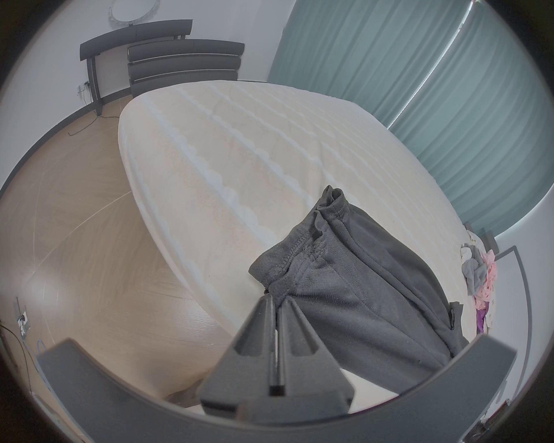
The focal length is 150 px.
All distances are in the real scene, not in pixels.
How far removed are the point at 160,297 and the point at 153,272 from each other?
89 millimetres

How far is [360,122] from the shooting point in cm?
55.4

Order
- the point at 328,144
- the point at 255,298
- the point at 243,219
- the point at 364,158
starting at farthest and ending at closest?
1. the point at 364,158
2. the point at 328,144
3. the point at 243,219
4. the point at 255,298

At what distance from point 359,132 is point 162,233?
1.953 ft

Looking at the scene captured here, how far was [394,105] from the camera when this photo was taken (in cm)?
91.0

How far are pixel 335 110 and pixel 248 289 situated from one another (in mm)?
695

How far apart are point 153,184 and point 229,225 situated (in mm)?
109

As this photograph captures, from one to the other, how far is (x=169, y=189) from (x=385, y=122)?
1721 millimetres

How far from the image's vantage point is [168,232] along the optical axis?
13.2cm

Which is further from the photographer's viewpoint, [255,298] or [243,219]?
[243,219]

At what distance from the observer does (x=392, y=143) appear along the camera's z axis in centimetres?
61.5

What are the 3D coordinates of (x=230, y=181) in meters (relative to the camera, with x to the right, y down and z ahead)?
(-0.049, -0.044, 0.158)

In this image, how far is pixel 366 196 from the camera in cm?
23.5

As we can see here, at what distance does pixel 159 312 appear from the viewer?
1.182 ft

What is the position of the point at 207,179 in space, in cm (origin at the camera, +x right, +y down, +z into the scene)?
(-7.4, -4.6, 15.1)

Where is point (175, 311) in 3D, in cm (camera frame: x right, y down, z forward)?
(-32.4, 29.0, 38.3)

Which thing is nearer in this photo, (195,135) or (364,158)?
(195,135)

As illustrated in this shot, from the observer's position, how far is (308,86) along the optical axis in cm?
135.5

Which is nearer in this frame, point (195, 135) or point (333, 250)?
point (333, 250)

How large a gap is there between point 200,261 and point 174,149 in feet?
0.475

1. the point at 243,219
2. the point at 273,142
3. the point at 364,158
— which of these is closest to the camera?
the point at 243,219

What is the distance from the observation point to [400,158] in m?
0.510

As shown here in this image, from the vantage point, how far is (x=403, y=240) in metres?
0.216
